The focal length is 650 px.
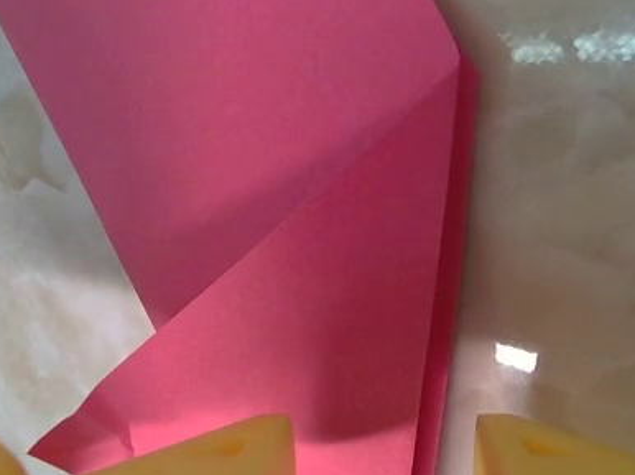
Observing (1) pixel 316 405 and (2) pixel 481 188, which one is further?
(1) pixel 316 405

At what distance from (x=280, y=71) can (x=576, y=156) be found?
5.1 cm

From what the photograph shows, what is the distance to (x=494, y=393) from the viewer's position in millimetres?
99

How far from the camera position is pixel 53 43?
15.2 cm

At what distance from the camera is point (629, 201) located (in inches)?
2.99

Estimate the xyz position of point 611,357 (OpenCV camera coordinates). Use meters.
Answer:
(0.039, 0.016, 0.084)

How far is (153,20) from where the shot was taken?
0.124 m

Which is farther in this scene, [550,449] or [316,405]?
[316,405]

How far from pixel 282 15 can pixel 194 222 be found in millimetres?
50

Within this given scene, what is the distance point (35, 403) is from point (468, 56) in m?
0.208

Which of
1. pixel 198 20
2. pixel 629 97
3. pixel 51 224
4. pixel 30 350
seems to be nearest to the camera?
pixel 629 97

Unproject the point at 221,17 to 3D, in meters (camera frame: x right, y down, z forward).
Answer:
(-0.016, -0.038, 0.111)

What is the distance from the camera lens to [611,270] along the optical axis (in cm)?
8.0

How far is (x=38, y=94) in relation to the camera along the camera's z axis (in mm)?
164

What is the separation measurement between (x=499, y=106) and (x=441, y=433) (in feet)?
0.187

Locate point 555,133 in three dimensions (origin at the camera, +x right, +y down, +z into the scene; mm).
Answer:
(30, -13, 80)

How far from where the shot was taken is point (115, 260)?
0.544ft

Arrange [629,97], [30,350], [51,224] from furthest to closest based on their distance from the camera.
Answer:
[30,350] → [51,224] → [629,97]

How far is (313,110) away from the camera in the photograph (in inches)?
4.11

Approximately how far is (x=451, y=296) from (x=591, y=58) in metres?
0.041

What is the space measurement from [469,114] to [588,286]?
0.028 meters

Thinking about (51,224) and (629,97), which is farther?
(51,224)

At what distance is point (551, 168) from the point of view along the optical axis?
0.081m
